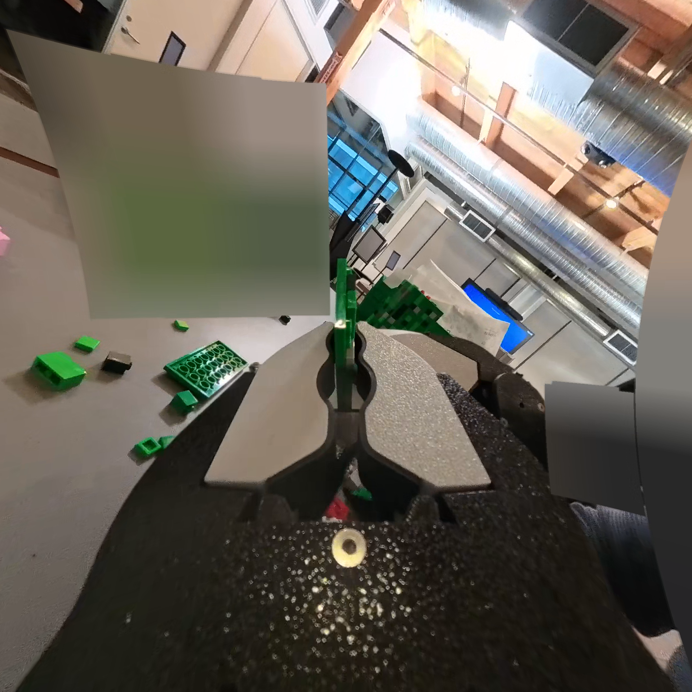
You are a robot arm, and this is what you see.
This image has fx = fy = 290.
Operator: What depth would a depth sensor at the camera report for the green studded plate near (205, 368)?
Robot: 20.2 centimeters
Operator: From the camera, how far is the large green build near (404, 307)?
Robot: 38.6 centimeters
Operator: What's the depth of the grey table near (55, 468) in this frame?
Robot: 10.9 centimeters
